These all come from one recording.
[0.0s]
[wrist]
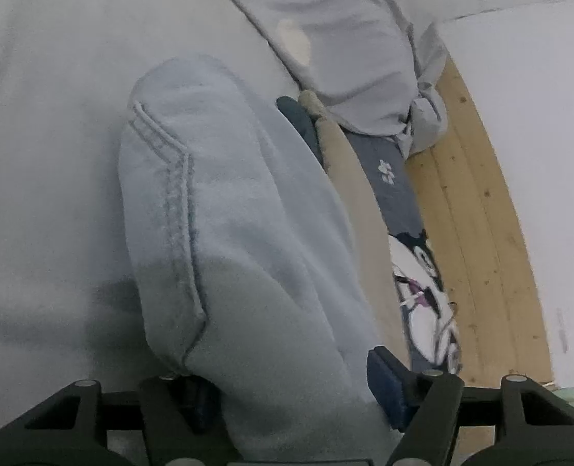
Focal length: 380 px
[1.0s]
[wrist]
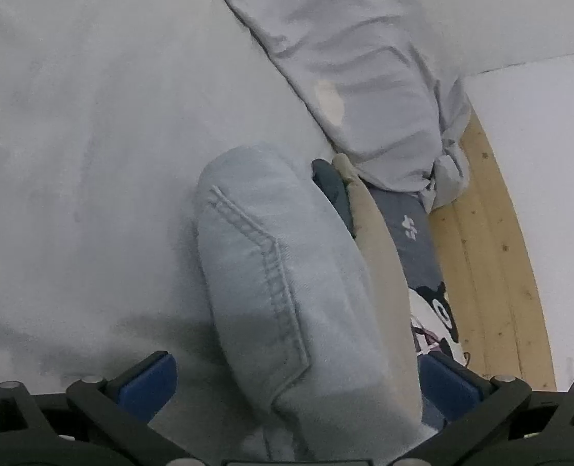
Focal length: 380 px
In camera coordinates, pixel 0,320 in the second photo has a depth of 112 millimeters.
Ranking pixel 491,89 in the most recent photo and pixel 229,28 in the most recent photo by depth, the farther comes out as pixel 491,89 in the most recent photo.
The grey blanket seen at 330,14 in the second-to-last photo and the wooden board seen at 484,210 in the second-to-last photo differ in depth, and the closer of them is the grey blanket.
